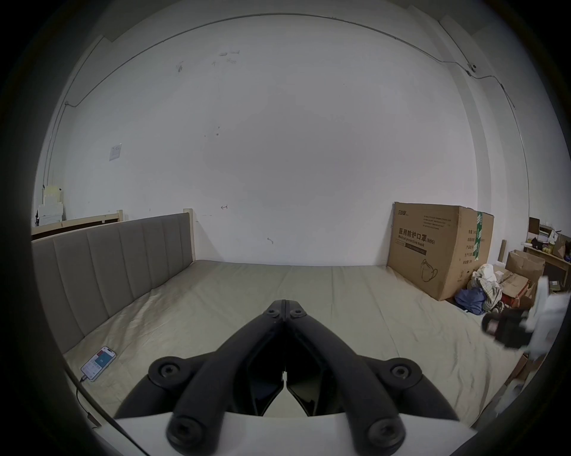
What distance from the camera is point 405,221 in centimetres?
98.0

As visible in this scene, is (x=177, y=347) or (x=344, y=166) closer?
(x=177, y=347)

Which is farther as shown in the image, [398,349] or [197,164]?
[197,164]

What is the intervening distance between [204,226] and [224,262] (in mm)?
303

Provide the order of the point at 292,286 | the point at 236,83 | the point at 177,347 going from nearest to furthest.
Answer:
the point at 177,347
the point at 292,286
the point at 236,83

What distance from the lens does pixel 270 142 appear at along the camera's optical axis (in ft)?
3.488

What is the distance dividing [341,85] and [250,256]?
5.041ft

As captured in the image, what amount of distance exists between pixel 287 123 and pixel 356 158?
1.810 ft

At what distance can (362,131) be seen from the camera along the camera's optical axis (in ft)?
3.415

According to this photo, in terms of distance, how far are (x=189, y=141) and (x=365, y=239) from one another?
1.530 metres

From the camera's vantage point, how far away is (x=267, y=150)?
1.072 m

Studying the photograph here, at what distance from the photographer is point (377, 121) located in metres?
1.021

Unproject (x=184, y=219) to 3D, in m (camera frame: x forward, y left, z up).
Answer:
(1.021, 0.690, 0.064)

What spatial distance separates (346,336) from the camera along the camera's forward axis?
47.1 cm

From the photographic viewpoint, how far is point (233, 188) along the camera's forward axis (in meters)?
1.111

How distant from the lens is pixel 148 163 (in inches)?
41.98

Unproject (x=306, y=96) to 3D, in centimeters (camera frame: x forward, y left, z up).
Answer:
(100.0, -15.2, 99.2)

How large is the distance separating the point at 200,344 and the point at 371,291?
0.808m

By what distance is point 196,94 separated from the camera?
981mm

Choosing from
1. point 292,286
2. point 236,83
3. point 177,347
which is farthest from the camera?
point 236,83

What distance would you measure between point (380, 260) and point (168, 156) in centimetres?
190.3

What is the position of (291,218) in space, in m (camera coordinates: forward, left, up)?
(1.144, -0.041, 0.068)
